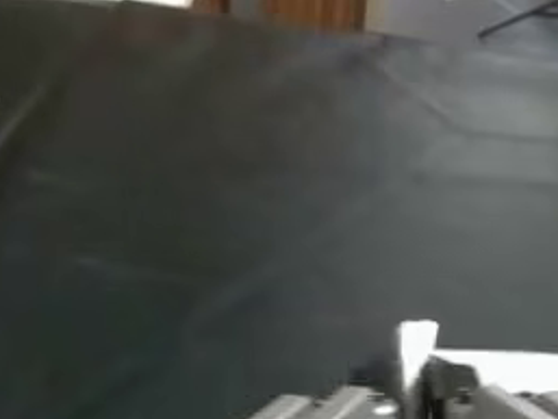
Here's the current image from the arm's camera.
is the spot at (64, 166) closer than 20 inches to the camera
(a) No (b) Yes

b

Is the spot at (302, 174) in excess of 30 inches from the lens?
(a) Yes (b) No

b

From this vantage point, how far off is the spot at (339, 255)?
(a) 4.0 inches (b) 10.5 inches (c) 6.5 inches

b

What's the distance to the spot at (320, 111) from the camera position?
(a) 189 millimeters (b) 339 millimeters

b

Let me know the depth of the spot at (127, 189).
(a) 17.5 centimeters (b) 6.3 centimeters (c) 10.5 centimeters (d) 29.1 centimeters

d

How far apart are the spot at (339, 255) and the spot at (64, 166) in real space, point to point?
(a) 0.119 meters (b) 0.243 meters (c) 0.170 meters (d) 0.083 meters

a

